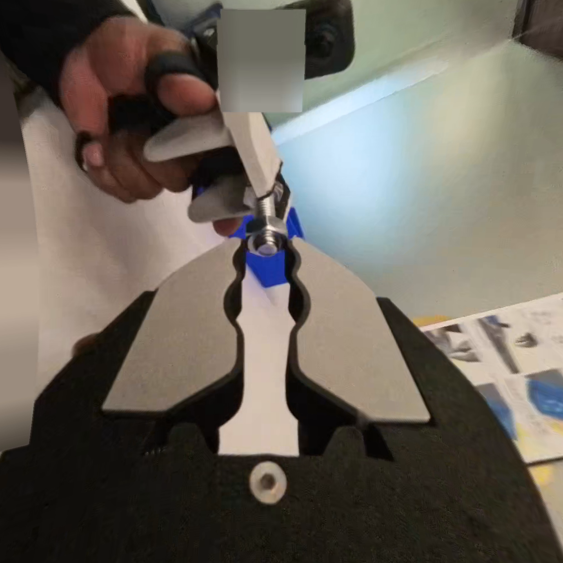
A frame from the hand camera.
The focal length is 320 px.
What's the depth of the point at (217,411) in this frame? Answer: 7.4 cm
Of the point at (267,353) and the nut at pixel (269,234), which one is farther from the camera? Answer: the point at (267,353)
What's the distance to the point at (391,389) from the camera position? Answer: 6.9 cm
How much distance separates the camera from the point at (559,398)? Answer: 61.5 cm
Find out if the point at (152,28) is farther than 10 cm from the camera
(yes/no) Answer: yes
